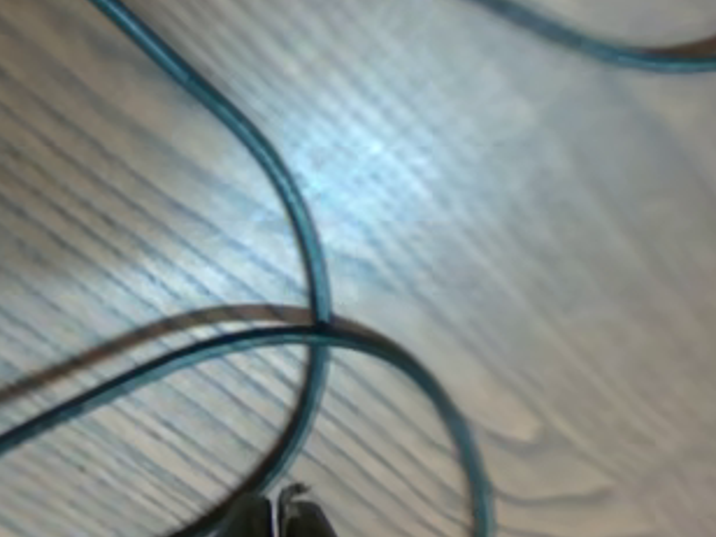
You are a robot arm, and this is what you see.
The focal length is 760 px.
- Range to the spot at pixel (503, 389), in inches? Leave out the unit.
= 9.3
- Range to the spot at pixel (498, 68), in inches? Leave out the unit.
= 7.9
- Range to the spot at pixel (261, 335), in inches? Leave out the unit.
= 8.0
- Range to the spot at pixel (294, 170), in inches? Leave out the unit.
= 7.6
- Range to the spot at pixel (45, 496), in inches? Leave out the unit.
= 7.9
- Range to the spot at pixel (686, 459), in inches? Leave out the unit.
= 10.5
